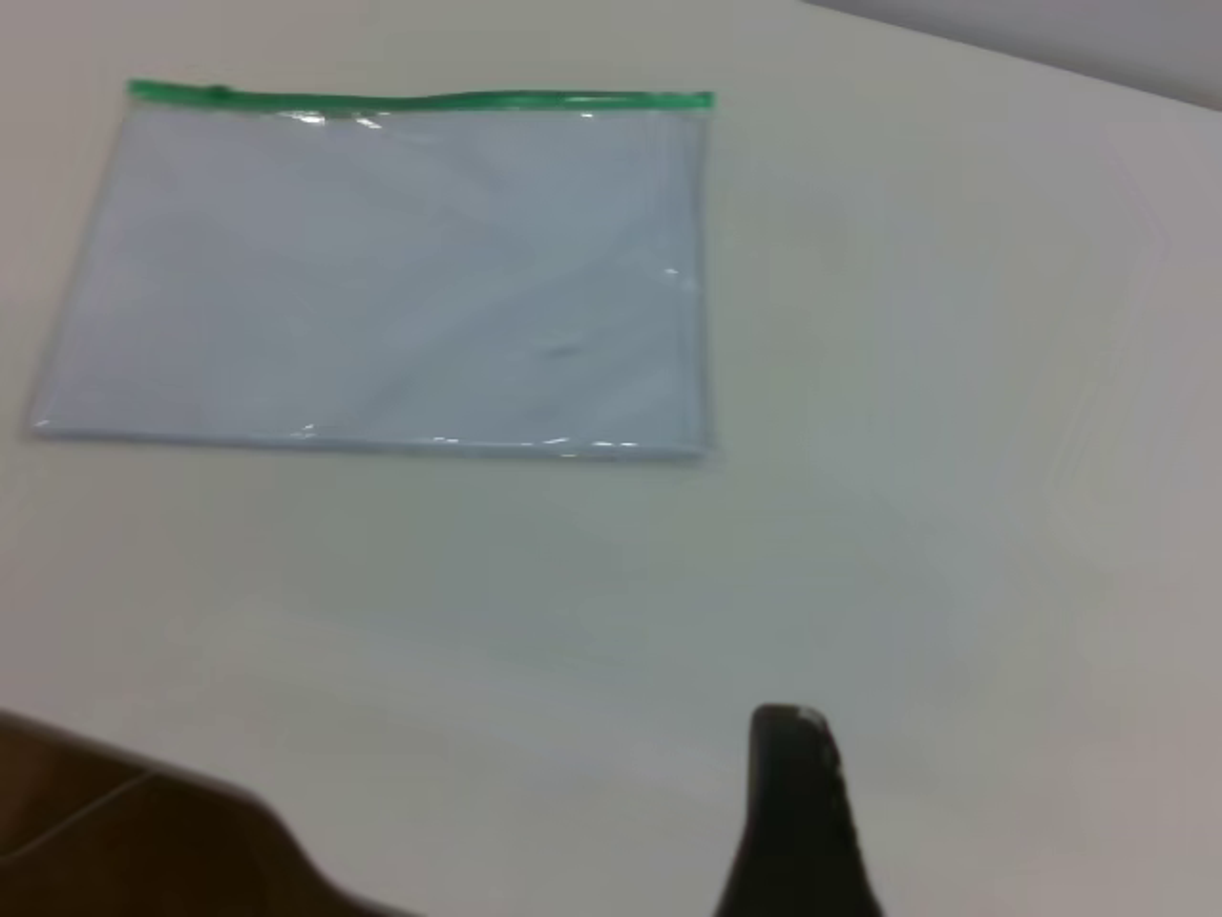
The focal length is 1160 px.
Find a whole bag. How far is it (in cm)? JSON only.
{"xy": [384, 268], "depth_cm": 59.5}
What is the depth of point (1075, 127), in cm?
68.5
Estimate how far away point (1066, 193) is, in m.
0.66
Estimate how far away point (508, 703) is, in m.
0.48
